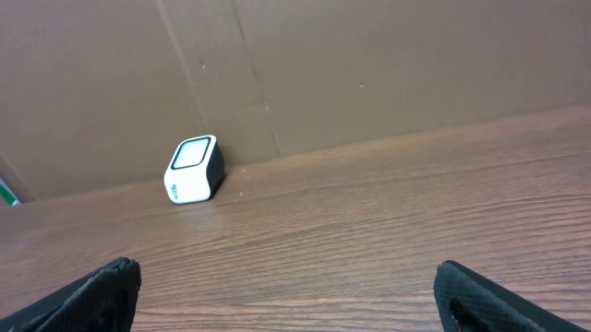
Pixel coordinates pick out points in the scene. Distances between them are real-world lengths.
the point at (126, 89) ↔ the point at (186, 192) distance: 292 mm
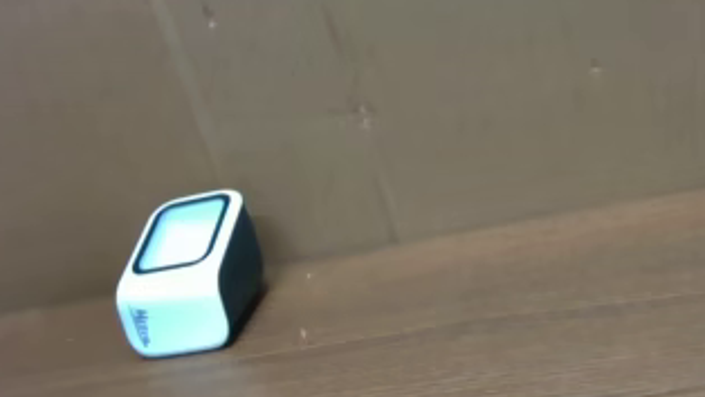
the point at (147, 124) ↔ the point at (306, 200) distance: 160 mm
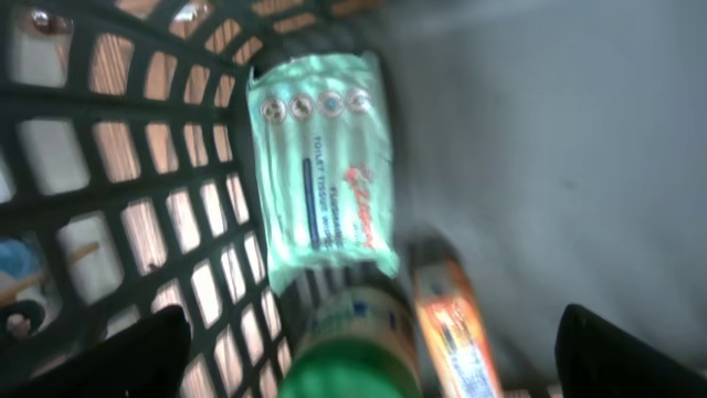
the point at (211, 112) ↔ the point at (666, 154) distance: 244 mm
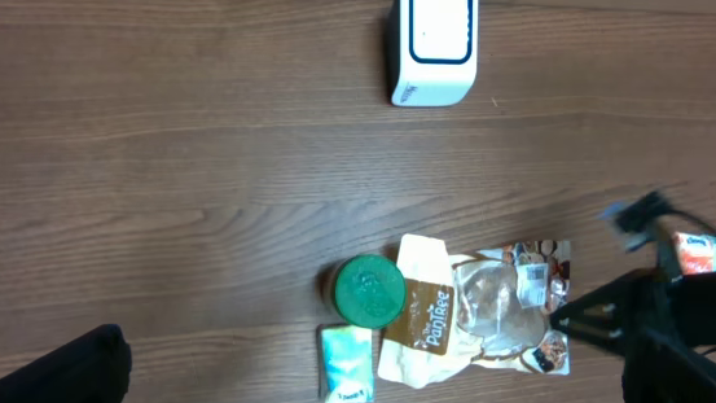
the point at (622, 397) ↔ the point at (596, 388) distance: 37 mm
